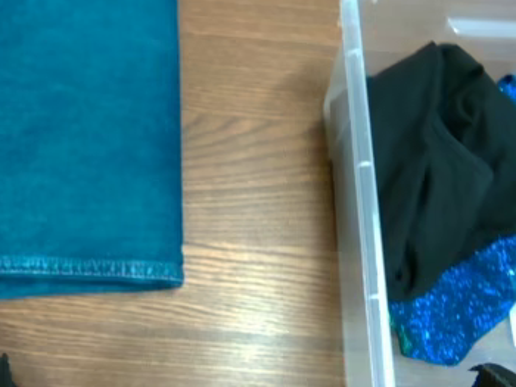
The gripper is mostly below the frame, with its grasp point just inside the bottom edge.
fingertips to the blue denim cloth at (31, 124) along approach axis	279 mm
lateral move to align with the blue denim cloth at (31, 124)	left 155 mm
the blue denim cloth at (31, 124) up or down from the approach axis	down
